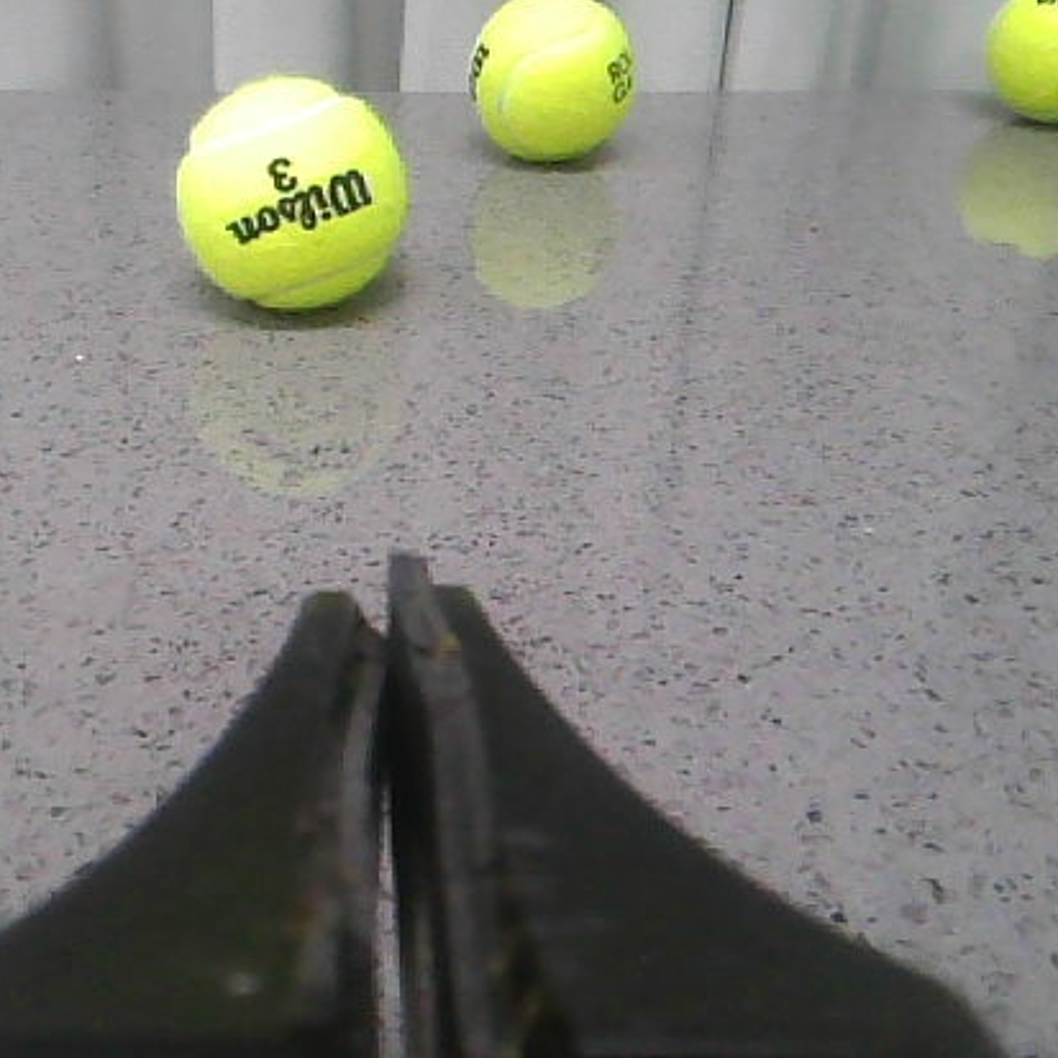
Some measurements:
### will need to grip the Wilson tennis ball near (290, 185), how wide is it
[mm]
68 millimetres

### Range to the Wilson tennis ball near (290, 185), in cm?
36.0 centimetres

